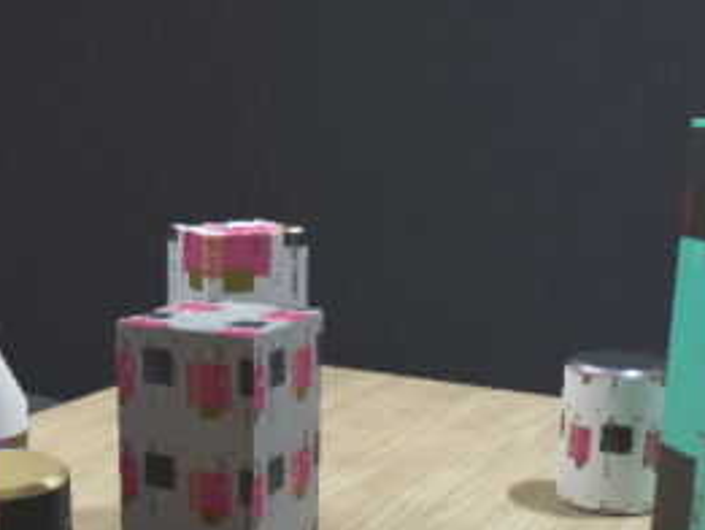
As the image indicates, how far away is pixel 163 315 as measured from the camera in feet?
1.649

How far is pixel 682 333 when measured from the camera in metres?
0.686

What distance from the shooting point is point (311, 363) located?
0.516 m

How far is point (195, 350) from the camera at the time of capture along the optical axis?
47.0 cm

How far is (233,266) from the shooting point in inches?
26.76
